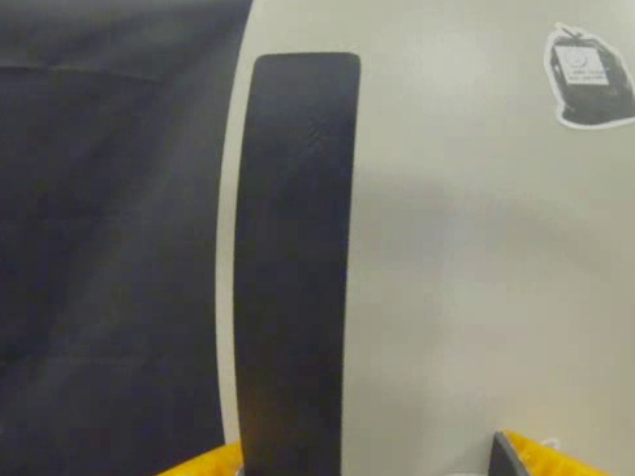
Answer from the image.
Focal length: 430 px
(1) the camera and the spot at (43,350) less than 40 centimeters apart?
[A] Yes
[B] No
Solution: B
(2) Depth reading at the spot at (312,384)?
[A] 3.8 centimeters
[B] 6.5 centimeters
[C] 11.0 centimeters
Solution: C
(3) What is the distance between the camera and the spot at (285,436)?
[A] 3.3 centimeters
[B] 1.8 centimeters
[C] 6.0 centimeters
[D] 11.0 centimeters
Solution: D
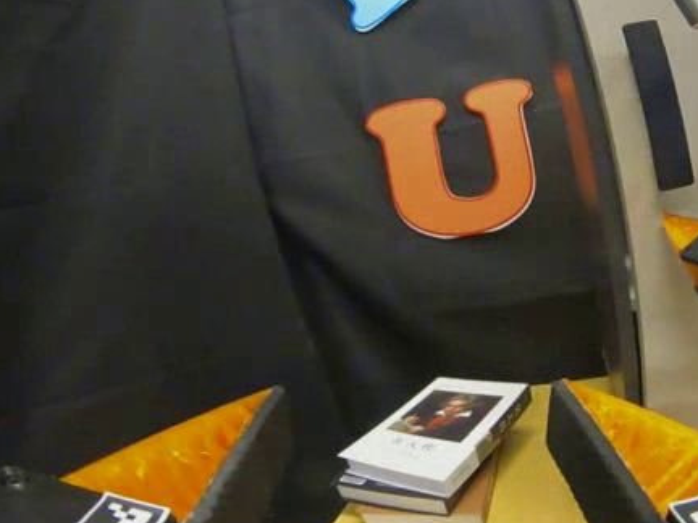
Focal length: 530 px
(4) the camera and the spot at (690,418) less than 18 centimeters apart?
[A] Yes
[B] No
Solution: B
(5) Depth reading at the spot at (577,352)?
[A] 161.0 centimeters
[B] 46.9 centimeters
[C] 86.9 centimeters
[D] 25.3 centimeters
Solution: C
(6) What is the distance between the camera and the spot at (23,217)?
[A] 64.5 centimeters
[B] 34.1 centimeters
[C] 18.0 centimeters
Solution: A
